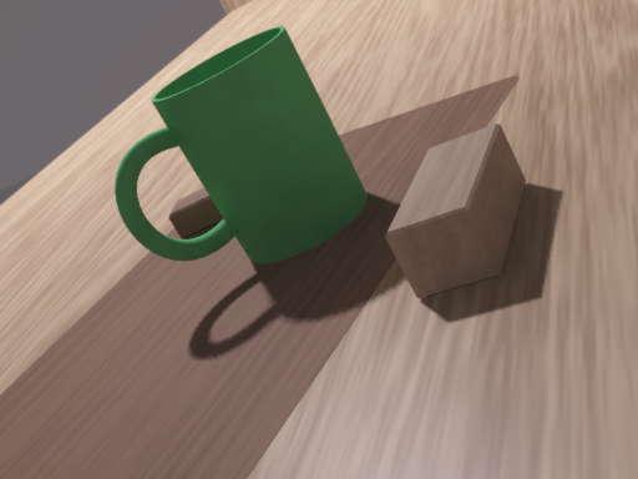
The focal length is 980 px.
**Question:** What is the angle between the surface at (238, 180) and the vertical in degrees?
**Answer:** 2 deg

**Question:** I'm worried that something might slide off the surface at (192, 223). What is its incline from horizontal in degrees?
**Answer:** 89 deg

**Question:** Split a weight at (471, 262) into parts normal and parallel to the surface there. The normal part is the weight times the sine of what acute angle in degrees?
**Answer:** 0 deg

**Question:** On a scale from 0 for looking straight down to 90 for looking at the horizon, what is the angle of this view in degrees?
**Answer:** 71 deg

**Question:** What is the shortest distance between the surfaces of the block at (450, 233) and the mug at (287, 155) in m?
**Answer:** 0.063 m

